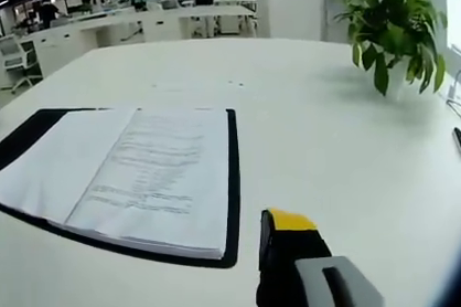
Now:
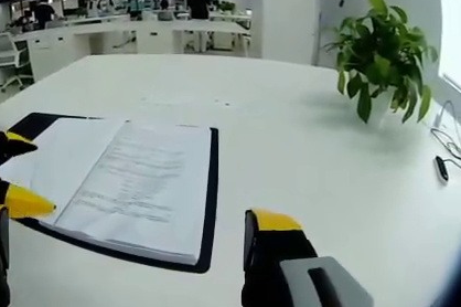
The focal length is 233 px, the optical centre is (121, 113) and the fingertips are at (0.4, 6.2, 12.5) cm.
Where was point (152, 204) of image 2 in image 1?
[171, 195]
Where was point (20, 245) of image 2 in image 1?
[30, 247]
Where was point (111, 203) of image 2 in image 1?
[126, 197]
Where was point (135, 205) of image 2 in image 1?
[151, 197]
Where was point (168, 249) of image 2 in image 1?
[190, 243]
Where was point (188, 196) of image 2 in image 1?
[208, 183]
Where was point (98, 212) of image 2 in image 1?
[112, 207]
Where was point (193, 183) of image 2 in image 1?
[213, 169]
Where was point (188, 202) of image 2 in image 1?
[210, 190]
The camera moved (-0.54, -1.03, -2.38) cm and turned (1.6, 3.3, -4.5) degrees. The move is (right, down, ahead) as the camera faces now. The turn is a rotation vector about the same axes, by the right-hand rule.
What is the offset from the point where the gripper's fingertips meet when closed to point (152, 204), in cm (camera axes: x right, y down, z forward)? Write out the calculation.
Same point in image 1: (171, 195)
Lens distortion: small
Corrected for the turn = (171, 195) rotated by (-1.6, -3.3, 4.5) degrees = (151, 205)
Disparity in x = 151 − 152 = -1 px, too small to triangulate
Estimated depth ≈ 28.8 cm
Right of the camera ≈ 4.0 cm
Down from the camera ≈ 12.0 cm
Offset = (right, down, depth) − fingertips = (4.0, 12.0, 28.8) − (0.4, 6.2, 12.5) = (3.6, 5.8, 16.3) cm
Between the fingers? no
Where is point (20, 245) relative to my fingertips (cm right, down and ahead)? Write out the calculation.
Same point in image 1: (30, 247)
Lens distortion: too large to triangulate
Estimated depth ≈ 24.8 cm
Right of the camera ≈ -13.2 cm
Down from the camera ≈ 17.2 cm
Offset = (right, down, depth) − fingertips = (-13.2, 17.2, 24.8) − (0.4, 6.2, 12.5) = (-13.6, 11.0, 12.3) cm
Between the fingers? no
